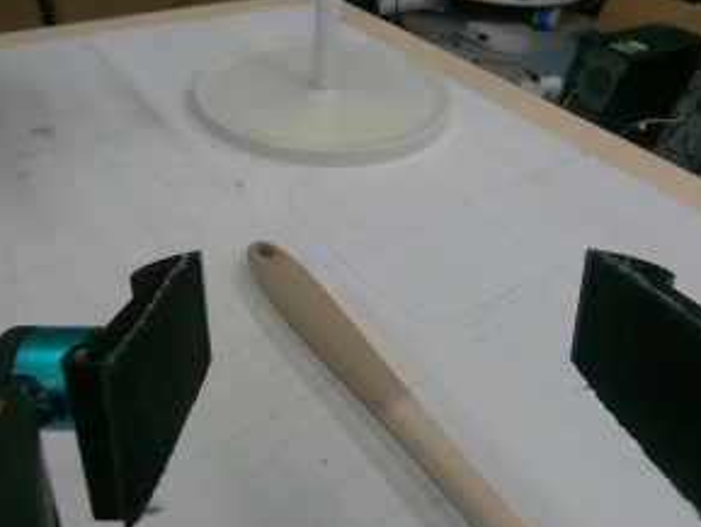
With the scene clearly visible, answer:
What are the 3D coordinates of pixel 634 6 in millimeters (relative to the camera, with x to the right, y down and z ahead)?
(1131, -1027, 2122)

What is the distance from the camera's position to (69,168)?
0.335 metres

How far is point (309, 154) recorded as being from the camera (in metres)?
0.354

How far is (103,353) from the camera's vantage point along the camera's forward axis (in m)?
0.066

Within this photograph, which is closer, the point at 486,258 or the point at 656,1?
the point at 486,258

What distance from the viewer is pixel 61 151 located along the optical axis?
0.349 m

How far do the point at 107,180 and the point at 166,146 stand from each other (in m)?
0.051

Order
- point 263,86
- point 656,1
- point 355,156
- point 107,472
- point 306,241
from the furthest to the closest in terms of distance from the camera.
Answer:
point 656,1, point 263,86, point 355,156, point 306,241, point 107,472

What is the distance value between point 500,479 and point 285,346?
0.106 m

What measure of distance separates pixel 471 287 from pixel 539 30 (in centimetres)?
267.5

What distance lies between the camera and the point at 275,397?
222mm

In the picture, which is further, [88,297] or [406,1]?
[406,1]

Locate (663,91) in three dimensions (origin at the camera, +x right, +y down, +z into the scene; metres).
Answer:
(0.895, -0.494, 1.526)

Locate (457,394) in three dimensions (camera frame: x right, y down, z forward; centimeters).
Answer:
(4.6, 5.7, 23.1)

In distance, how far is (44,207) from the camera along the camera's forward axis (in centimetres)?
30.4

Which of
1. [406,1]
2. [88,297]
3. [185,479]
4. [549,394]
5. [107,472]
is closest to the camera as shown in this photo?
[107,472]

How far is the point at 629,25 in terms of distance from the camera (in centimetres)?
216.5

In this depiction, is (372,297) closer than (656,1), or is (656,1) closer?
(372,297)

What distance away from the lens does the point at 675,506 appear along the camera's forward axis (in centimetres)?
20.1

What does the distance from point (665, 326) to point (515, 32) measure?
8.987 feet

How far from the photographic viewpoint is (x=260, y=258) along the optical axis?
0.266 metres

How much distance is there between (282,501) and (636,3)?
250.7 cm

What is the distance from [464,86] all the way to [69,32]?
419 millimetres
